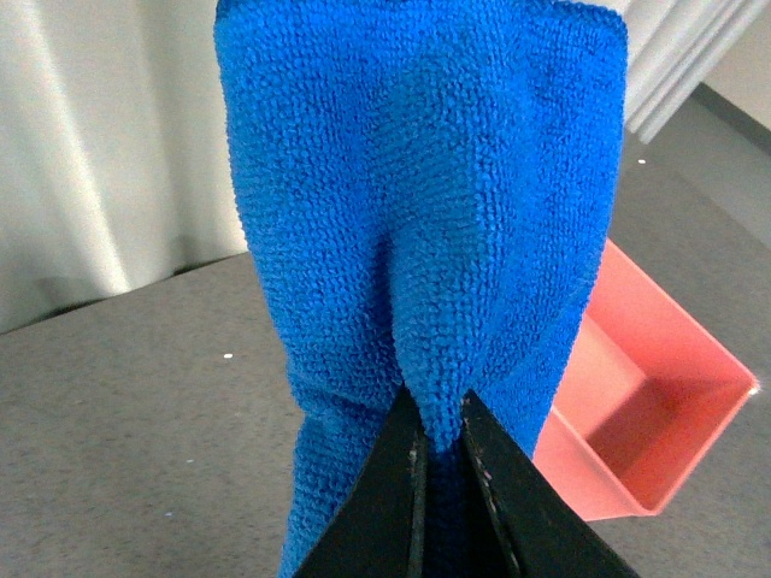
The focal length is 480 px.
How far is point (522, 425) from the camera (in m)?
0.120
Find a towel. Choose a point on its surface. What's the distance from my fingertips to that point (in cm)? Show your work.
Where the fingertips would meet: pixel (427, 397), depth ≈ 10.2 cm
Towel: pixel (427, 145), depth ≈ 9.6 cm
Forward = object depth − fingertip depth = 9.6 − 10.2 = -0.6 cm
Right of the fingertips ≈ -0.1 cm
Down from the fingertips ≈ -5.1 cm
Total distance = √(forward² + right² + down²) = √((-0.6)² + (-0.1)² + (-5.1)²) = 5.1 cm
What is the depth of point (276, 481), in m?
0.442
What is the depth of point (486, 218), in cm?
9.0
